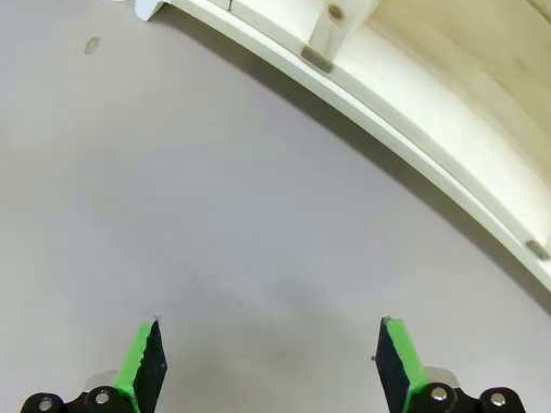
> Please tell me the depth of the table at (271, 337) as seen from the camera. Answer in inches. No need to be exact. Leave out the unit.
10
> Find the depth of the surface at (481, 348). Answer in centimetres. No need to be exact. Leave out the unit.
27
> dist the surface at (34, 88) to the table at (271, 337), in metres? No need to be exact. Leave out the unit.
0.25
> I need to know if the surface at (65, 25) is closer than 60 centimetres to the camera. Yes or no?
Yes
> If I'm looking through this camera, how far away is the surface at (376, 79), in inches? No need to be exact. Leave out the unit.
8
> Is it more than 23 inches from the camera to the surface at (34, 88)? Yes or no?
No
